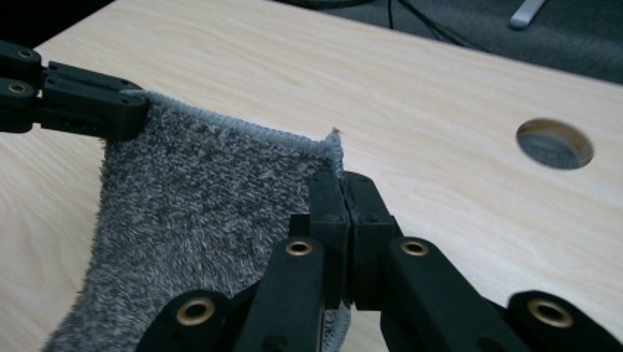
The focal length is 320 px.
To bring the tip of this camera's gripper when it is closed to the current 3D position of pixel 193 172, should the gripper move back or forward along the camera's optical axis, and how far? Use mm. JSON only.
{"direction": "forward", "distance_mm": 38}

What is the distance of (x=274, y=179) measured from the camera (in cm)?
11.7

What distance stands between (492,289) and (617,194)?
0.113 m

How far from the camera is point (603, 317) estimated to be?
17.1cm

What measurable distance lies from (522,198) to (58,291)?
317mm

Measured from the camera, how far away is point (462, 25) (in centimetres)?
138.4

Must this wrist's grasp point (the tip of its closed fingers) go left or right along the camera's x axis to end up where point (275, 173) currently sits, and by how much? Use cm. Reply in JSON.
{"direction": "left", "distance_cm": 2.2}

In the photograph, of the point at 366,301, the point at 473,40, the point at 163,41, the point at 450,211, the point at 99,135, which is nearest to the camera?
the point at 366,301

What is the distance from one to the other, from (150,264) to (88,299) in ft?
0.212

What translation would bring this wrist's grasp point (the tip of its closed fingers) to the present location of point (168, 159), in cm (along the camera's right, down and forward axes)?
(-7.8, -1.5, 4.2)

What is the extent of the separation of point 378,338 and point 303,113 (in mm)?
184

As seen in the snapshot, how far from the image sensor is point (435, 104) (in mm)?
271

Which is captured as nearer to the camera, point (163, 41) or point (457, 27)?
point (163, 41)

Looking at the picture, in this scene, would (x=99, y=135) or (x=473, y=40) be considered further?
(x=473, y=40)

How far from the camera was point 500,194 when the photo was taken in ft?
0.714

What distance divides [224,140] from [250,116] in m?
0.153

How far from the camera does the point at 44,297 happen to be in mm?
210

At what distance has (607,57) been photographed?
3.882 ft

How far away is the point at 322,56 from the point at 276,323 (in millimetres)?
311

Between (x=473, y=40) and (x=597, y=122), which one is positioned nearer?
(x=597, y=122)

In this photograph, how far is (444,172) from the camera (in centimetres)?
23.2

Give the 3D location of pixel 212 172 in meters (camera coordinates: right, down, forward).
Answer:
(-0.044, -0.002, 0.144)

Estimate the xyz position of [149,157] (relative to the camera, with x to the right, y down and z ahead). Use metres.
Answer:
(-0.081, -0.009, 0.160)

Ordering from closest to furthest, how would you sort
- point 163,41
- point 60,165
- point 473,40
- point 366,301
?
point 366,301 → point 60,165 → point 163,41 → point 473,40

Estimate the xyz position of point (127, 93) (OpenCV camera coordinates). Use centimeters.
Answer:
(-8.7, -3.9, 14.9)

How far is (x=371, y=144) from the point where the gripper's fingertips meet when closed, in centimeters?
15.0

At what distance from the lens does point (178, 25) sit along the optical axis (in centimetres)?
39.2
